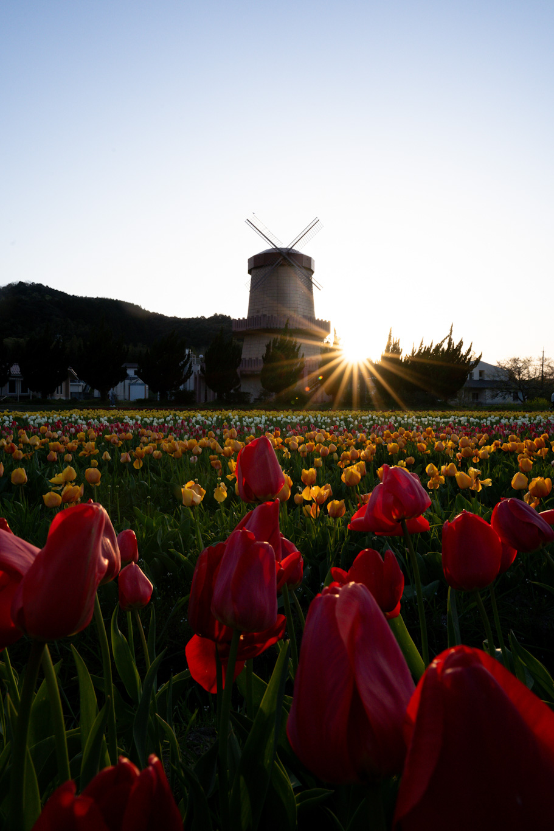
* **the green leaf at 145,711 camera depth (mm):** 352
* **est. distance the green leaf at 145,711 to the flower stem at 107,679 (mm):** 27
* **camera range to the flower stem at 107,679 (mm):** 346
